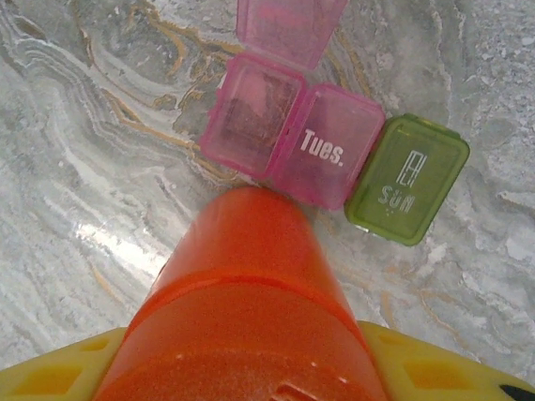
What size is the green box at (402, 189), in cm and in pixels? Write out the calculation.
Real size ≈ 4.1 cm
Opposite edges: (380, 235), (435, 123)
Size in pixels = √((435 − 380)² + (235 − 123)²) = 125 px
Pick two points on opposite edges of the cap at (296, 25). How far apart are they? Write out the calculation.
Real size ≈ 3.8 cm
Opposite edges: (236, 25), (336, 25)
Size in pixels = 336 − 236 = 100 px
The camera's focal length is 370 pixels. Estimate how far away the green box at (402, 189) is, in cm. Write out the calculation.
Distance = focal length × real size ÷ size in pixels = 370 × 4.1 ÷ 125 = 12.1 cm
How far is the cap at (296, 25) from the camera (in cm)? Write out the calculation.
Distance = focal length × real size ÷ size in pixels = 370 × 3.8 ÷ 100 = 14.1 cm
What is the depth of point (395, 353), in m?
0.074
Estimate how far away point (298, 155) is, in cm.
12.8
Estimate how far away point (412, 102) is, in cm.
14.0
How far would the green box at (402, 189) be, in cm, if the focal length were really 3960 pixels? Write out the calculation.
Distance = focal length × real size ÷ size in pixels = 3960 × 4.1 ÷ 125 = 129.9 cm
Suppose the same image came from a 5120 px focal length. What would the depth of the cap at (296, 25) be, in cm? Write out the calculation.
Distance = focal length × real size ÷ size in pixels = 5120 × 3.8 ÷ 100 = 194.6 cm
